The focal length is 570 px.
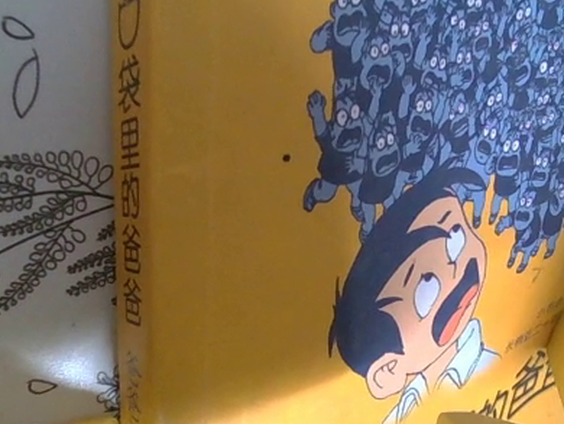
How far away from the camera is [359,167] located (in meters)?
0.090

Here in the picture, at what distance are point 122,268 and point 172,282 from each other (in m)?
0.011

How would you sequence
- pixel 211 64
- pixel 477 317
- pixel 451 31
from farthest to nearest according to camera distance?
1. pixel 477 317
2. pixel 451 31
3. pixel 211 64

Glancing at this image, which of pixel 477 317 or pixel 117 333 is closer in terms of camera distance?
pixel 117 333

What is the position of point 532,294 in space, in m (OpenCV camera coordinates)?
(0.061, 0.020, 0.136)

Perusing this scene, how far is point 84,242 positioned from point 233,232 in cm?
2.2

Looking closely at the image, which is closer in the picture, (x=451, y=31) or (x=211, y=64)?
(x=211, y=64)

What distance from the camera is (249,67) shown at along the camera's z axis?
2.94 inches

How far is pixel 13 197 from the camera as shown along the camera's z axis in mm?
74

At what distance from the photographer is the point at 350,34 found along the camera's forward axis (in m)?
0.083

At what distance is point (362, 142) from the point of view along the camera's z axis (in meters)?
0.089

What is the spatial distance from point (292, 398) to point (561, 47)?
0.288 ft

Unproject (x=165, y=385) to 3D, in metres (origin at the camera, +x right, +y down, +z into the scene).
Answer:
(-0.017, 0.025, 0.079)

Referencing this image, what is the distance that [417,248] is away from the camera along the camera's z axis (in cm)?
10.4

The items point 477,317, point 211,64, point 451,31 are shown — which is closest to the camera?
point 211,64

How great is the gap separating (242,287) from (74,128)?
0.106 feet

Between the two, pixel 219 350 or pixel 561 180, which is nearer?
pixel 219 350

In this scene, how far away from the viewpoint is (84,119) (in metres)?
0.077

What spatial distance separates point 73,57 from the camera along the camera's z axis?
0.074 meters

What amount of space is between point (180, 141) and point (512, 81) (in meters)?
0.070

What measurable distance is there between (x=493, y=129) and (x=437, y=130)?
17mm

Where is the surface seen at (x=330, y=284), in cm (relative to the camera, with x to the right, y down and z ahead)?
(0.8, 1.2, 9.2)

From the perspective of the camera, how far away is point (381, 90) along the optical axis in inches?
3.50
